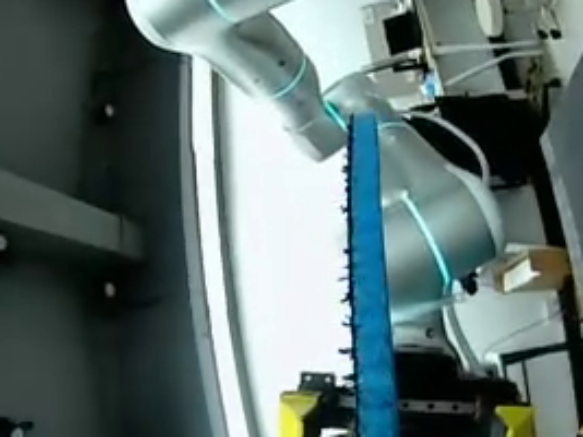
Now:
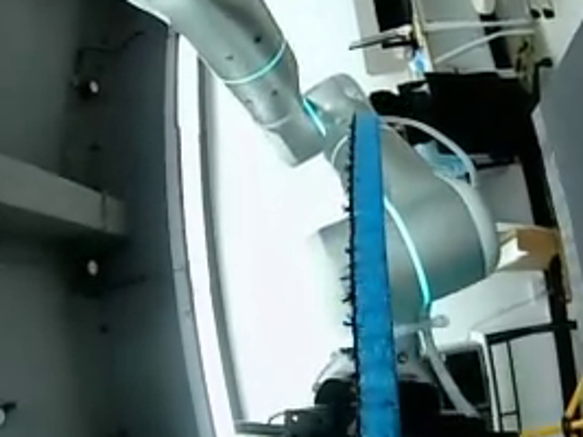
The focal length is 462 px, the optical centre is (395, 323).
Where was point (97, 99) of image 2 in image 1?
[112, 123]
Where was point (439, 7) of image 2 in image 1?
[449, 30]
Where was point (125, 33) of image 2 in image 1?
[139, 58]
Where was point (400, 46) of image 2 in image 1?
[411, 70]
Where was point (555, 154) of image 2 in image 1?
[563, 175]
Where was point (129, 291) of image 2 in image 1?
[146, 313]
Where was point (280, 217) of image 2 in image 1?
[299, 239]
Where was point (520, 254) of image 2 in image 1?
[533, 275]
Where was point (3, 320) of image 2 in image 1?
[21, 339]
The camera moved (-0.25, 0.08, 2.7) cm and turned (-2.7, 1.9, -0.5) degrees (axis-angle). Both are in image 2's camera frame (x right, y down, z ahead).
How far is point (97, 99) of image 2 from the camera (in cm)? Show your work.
In image 1: (112, 123)
Lens distortion: too large to triangulate
Depth ≈ 293.6 cm
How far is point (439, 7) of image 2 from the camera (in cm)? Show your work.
In image 1: (449, 30)
Lens distortion: too large to triangulate
Depth ≈ 316.8 cm
